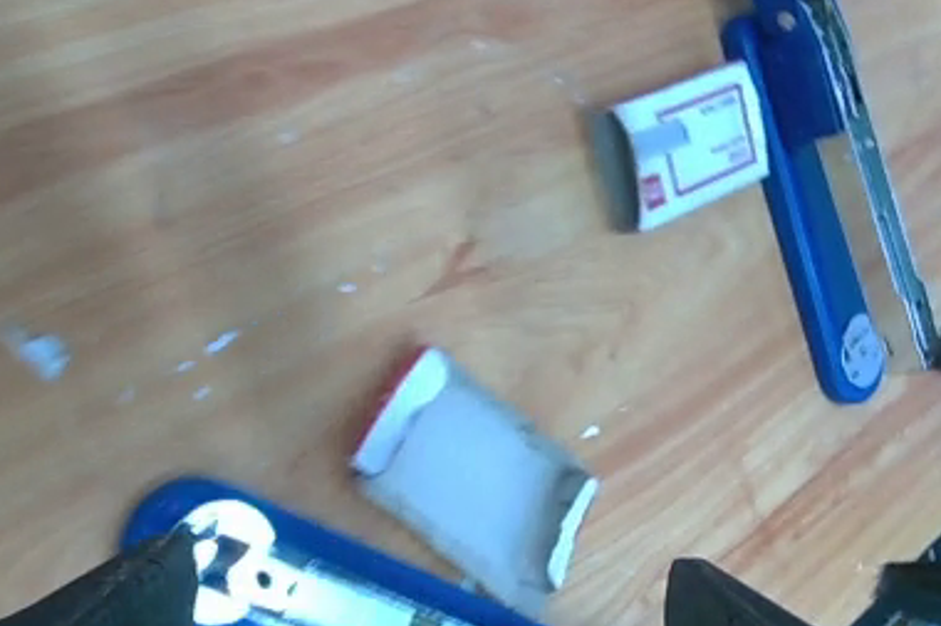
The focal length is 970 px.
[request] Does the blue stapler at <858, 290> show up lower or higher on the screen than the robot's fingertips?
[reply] higher
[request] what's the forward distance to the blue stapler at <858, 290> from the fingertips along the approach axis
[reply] 20.4 centimetres
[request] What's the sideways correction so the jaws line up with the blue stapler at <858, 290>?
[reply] 15.9 centimetres to the right
